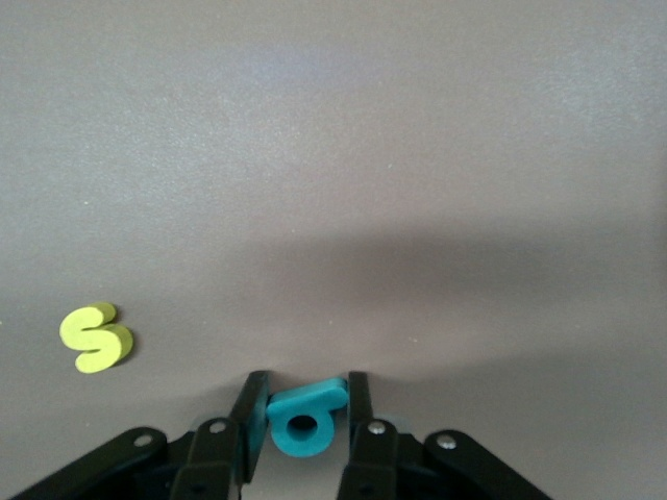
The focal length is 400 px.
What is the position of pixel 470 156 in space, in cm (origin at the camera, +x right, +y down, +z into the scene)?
(4.9, -3.5, 14.7)

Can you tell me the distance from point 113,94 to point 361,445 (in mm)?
147

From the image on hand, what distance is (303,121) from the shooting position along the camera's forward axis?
0.482ft

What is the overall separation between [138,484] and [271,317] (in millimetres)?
68

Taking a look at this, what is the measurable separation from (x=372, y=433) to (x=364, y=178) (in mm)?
86

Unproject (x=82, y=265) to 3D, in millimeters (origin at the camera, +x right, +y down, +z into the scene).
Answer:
(-97, 5, 153)

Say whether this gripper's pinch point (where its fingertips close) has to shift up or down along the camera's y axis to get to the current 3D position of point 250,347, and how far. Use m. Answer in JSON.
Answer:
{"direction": "up", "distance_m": 0.023}

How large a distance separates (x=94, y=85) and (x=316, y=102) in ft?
0.27

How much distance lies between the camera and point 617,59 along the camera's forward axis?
0.14 meters

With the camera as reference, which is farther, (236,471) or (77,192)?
(77,192)

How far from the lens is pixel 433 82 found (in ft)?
0.47

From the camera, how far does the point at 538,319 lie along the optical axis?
0.15 meters

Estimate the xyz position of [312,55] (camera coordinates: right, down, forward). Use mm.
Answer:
(-9, -71, 145)

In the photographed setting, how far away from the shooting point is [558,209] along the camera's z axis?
14.8cm

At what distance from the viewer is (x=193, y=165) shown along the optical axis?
0.15 m

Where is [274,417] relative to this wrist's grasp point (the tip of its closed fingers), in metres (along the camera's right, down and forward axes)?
(-0.012, 0.001, -0.017)

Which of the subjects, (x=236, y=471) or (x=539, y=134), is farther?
(x=539, y=134)

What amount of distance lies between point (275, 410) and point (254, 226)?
68 millimetres

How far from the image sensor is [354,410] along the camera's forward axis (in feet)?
0.42

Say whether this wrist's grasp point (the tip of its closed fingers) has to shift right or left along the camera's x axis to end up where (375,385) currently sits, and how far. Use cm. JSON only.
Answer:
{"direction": "right", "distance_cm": 2.6}

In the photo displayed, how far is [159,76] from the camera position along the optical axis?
146 mm

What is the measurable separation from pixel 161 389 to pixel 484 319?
0.422 ft

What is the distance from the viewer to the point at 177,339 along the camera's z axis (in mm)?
156

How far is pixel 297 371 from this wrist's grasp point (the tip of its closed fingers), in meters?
0.02

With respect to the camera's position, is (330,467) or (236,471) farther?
(330,467)
